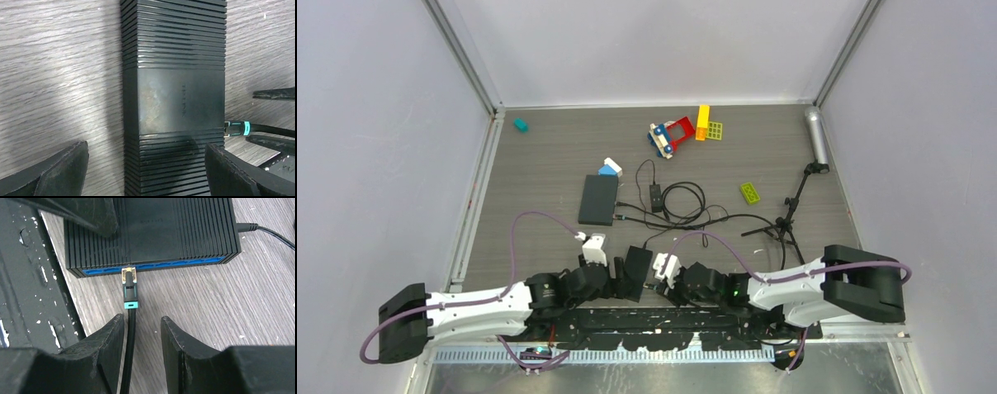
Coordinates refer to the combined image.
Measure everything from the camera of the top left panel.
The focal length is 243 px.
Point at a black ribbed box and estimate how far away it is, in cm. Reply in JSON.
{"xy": [172, 95], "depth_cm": 14.8}
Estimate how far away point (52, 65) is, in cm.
14.0
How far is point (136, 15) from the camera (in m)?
0.135
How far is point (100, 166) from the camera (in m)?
0.157
